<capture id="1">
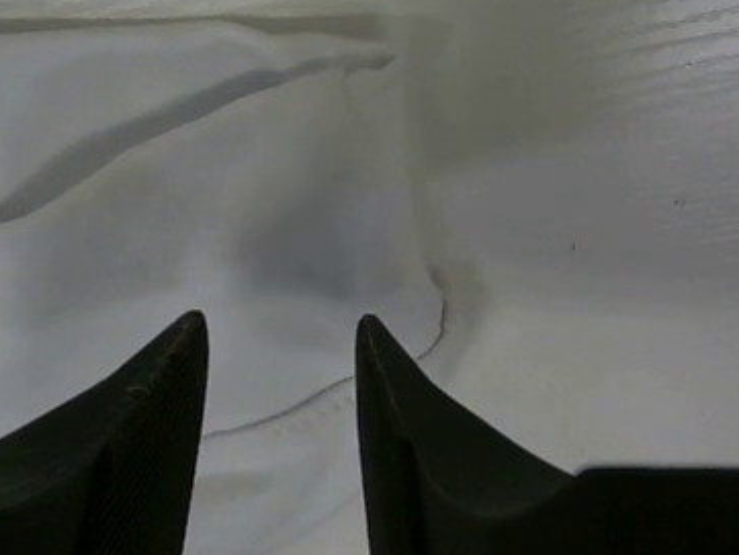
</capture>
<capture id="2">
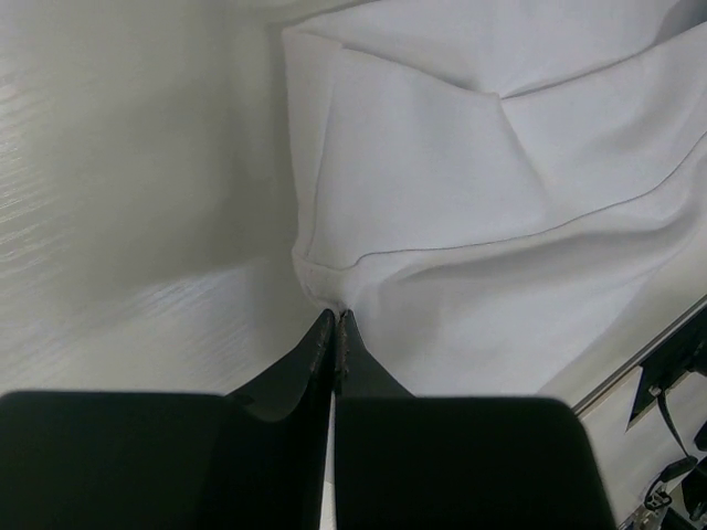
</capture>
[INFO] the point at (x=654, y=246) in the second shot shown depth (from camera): 31 cm
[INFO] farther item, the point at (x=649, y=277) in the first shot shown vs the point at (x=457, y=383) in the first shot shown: the point at (x=457, y=383) in the first shot shown
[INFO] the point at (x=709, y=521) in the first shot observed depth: 3 cm
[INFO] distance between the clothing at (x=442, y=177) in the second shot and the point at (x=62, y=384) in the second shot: 16 cm
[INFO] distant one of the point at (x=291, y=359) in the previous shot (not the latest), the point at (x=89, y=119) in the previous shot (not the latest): the point at (x=291, y=359) in the previous shot (not the latest)
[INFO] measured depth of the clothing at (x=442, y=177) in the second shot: 18 cm
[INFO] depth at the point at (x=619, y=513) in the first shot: 4 cm
